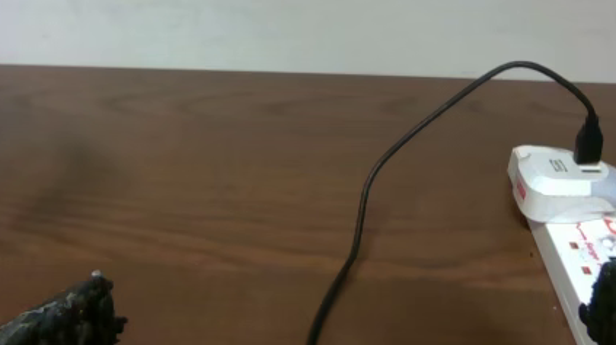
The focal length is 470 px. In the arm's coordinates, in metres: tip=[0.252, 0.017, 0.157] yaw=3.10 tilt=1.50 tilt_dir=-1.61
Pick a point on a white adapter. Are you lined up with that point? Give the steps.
White adapter: at (564, 176)
Spot straight below the gripper: below the image
Error right in the image ≈ 0.150 m
Error up in the image ≈ 0.205 m
Image right, in the arm's axes = (cos(yaw), sin(yaw)) = (cos(3.10), sin(3.10)) = (-0.999, 0.042)
Image up, in the arm's axes = (-sin(yaw), cos(yaw)) = (-0.042, -0.999)
Move = error right × image right + error up × image up = 0.150 × (-0.999, 0.042) + 0.205 × (-0.042, -0.999) = (-0.158, -0.198) m
New position = tip + move = (0.252, 0.017) + (-0.158, -0.198) = (0.094, -0.181) m
Length of the move = √((-0.158)² + (-0.198)²) = 0.253 m
Lined up (within 0.02 m)? 0.253 ≥ 0.02, so no
